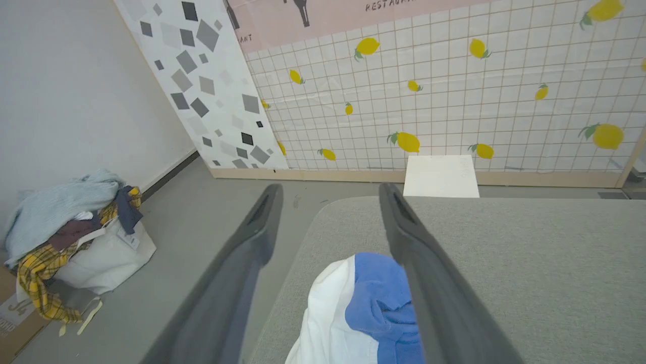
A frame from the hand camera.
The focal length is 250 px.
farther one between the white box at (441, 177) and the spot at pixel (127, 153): spot at pixel (127, 153)
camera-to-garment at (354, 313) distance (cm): 24.1
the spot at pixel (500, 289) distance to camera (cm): 30.1
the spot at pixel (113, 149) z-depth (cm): 132.0
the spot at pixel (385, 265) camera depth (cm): 28.4
